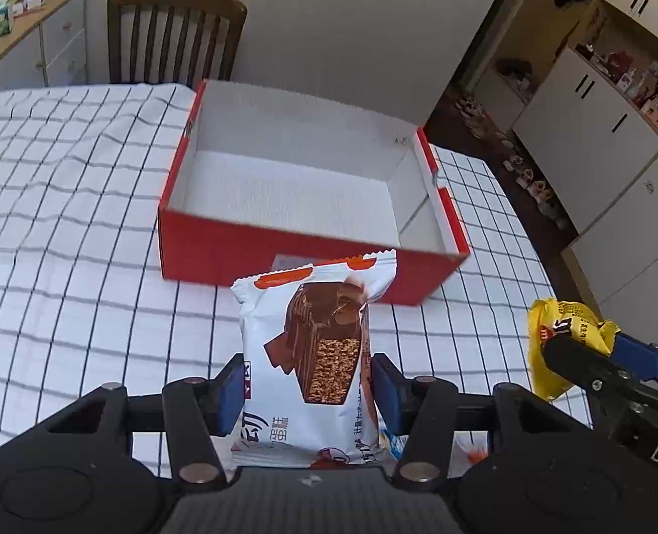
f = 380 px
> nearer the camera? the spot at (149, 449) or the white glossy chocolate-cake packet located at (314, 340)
The white glossy chocolate-cake packet located at (314, 340).
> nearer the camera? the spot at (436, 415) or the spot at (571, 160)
The spot at (436, 415).
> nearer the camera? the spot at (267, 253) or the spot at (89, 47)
The spot at (267, 253).
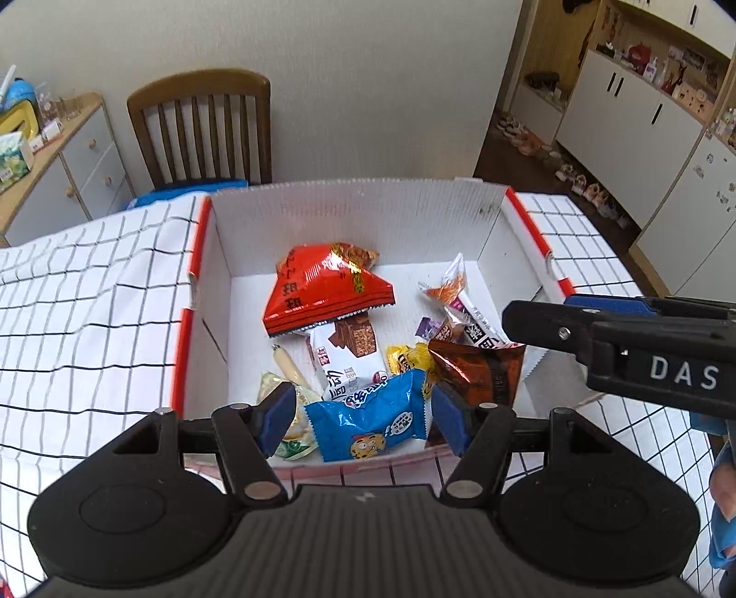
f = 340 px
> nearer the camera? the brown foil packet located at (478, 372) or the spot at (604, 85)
The brown foil packet located at (478, 372).
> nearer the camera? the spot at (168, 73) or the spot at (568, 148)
The spot at (168, 73).
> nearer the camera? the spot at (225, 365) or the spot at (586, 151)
The spot at (225, 365).
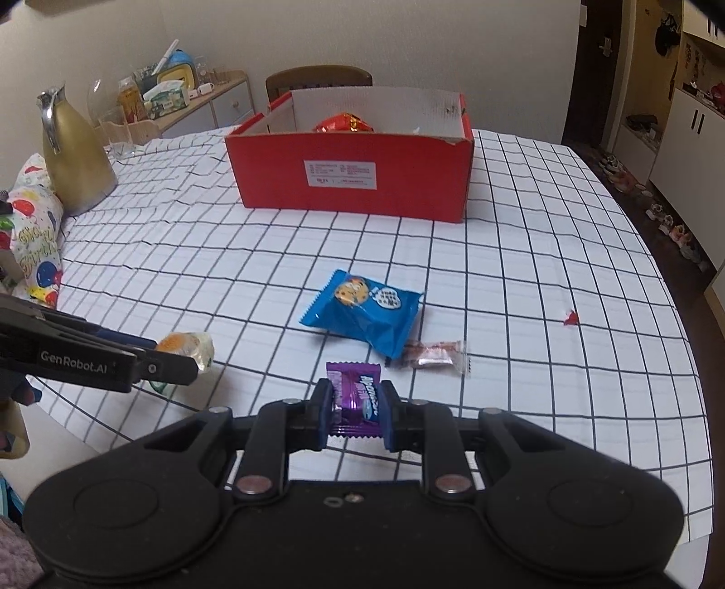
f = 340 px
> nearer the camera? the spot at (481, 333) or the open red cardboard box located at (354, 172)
The spot at (481, 333).
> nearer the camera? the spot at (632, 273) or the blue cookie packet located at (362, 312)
The blue cookie packet located at (362, 312).
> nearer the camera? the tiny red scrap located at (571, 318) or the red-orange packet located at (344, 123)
The tiny red scrap.
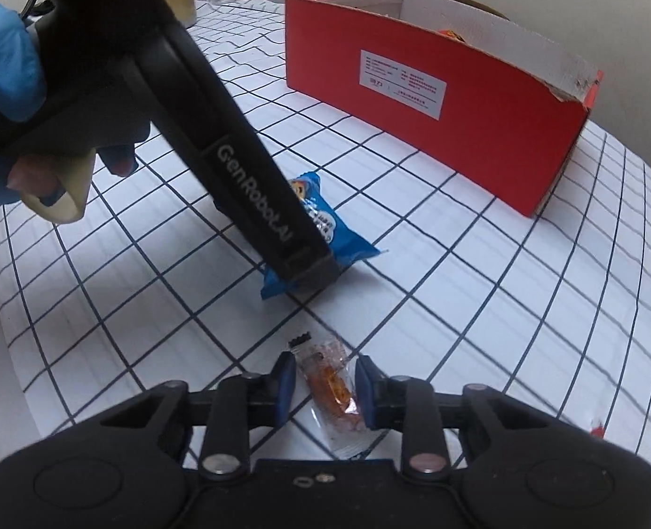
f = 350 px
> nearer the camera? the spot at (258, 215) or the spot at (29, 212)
The spot at (258, 215).
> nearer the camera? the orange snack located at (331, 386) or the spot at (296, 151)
The orange snack located at (331, 386).
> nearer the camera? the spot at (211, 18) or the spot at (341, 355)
The spot at (341, 355).
